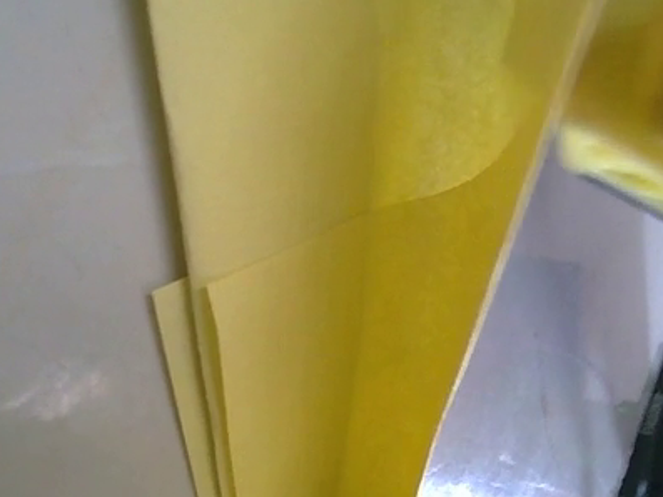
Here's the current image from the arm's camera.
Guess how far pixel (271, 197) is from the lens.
7.6 centimetres.
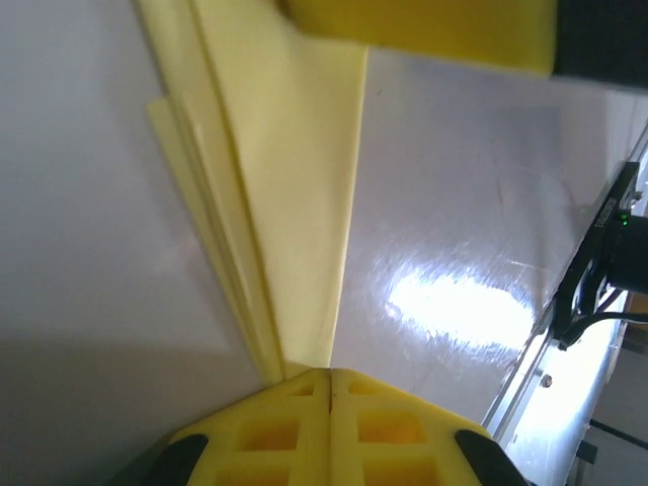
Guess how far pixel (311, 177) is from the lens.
7.7 centimetres.
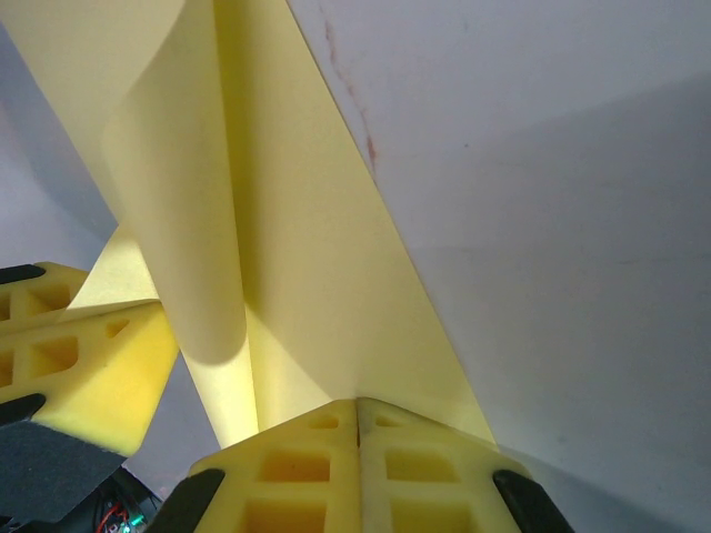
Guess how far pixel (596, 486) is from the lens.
6.2 centimetres.
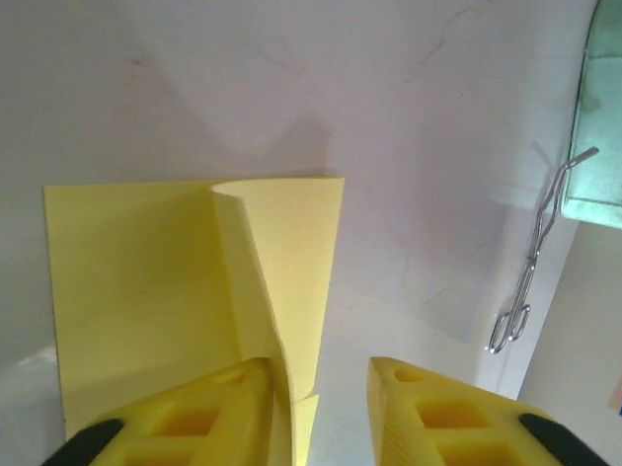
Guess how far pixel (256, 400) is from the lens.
7.4 centimetres.
